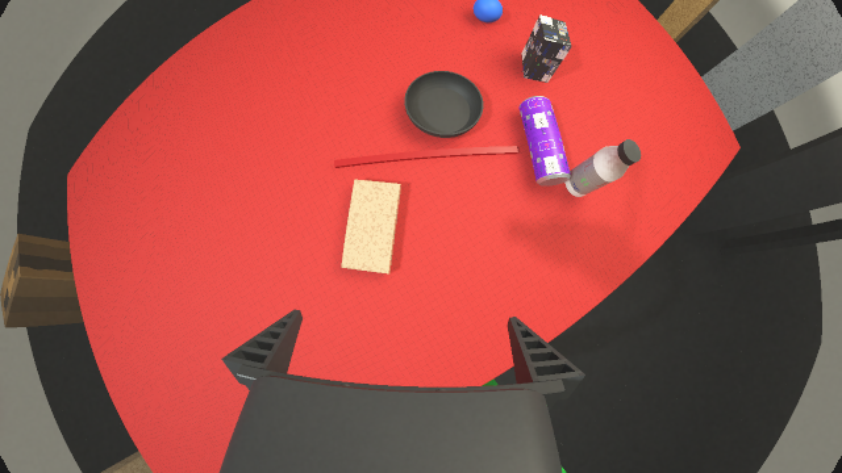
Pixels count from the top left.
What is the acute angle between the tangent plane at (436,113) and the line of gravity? Approximately 90 degrees.
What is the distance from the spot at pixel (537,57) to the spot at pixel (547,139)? Approximately 15.0 centimeters.
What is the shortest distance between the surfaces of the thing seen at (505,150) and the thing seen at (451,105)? Approximately 1.6 centimeters.
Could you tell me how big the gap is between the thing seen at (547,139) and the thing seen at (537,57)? Approximately 6.7 centimeters.
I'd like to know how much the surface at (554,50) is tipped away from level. Approximately 90 degrees.
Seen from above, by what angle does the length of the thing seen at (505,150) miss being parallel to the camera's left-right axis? Approximately 6 degrees.
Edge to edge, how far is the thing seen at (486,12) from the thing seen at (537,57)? Approximately 8.0 centimeters.
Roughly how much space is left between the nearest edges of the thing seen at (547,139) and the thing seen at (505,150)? Approximately 1.8 centimeters.
